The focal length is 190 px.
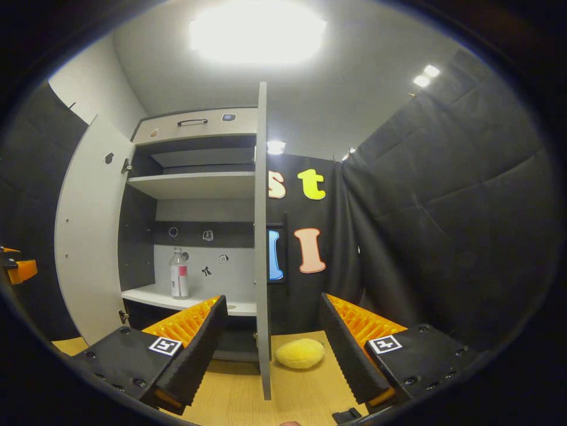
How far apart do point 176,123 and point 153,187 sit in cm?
29.0

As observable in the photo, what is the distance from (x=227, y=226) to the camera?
0.773 meters

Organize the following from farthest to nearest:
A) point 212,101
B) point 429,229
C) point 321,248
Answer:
point 212,101, point 321,248, point 429,229

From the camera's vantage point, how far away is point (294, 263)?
1088mm

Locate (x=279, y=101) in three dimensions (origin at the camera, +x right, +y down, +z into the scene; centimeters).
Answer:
(-2.0, -129.4, 162.3)

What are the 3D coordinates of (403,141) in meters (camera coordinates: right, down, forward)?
(0.653, -0.435, 0.801)

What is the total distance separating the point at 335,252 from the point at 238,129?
98.1 cm

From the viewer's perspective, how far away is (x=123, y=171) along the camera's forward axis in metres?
0.458

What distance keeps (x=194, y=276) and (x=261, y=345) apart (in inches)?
23.06

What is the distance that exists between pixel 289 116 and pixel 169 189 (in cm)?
173.4

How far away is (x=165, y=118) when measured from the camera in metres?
0.555

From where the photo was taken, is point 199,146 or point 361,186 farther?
point 361,186

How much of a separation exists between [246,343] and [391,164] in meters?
1.170

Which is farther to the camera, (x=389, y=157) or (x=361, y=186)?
(x=361, y=186)

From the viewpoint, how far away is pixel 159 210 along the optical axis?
2.421ft

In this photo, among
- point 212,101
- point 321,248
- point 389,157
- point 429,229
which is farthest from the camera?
point 212,101

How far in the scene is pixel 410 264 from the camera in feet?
2.441

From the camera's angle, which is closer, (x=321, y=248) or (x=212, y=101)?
(x=321, y=248)

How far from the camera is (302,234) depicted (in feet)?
3.815

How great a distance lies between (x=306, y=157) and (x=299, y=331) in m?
1.433

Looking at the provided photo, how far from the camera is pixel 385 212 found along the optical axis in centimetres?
96.1

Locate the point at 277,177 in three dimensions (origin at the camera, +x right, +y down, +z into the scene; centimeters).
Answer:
(-4.1, -28.1, 128.5)

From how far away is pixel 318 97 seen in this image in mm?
1562
